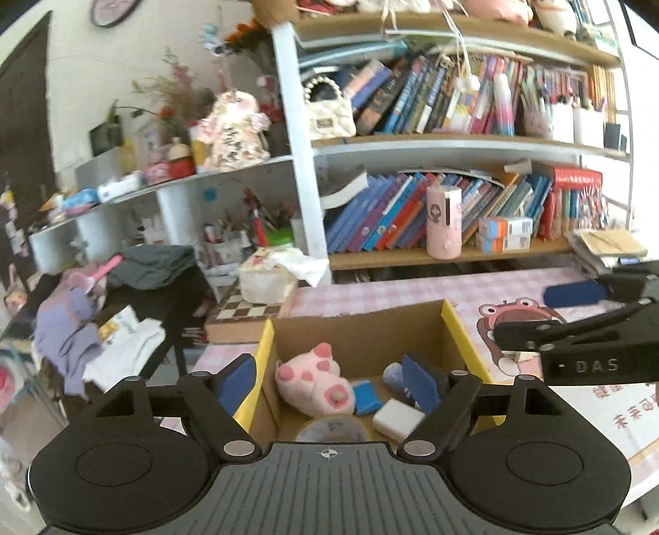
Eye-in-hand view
(1) How much greater is the camera distance to point (185, 187) than to point (252, 486)? Reply in plain English.
Solution: 0.784 metres more distance.
(2) I'd like the distance from the camera to the cardboard box at (363, 329). Reply in plain English.
Solution: Somewhere near 0.396 metres.
(3) Estimate the true distance between the cardboard box at (363, 329) and point (177, 110). Reply in plain English.
Solution: Close to 0.778 metres.
(4) Depth estimate for point (177, 110), please. Reply in plain English.
Solution: 0.683 metres.
